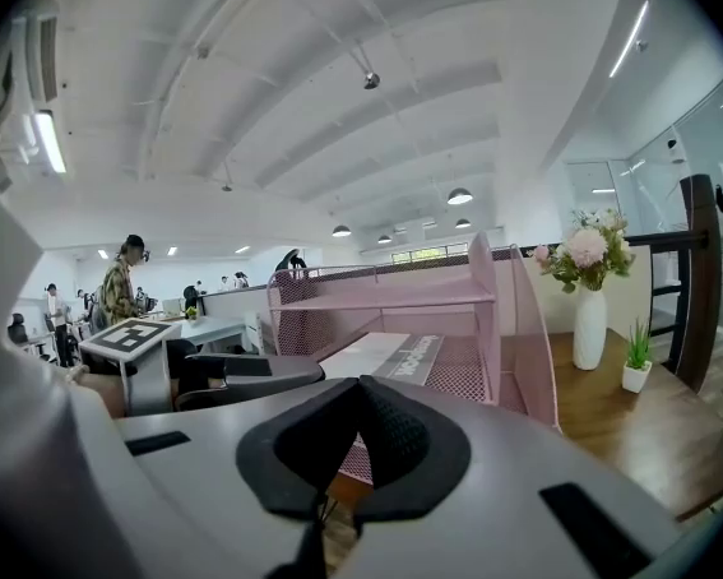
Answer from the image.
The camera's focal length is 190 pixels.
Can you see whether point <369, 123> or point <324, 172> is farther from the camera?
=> point <324, 172>
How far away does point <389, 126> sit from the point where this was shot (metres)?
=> 2.80 metres
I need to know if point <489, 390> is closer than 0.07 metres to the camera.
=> no
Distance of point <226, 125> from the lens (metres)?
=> 2.05 metres
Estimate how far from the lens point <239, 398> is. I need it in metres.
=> 0.10 metres
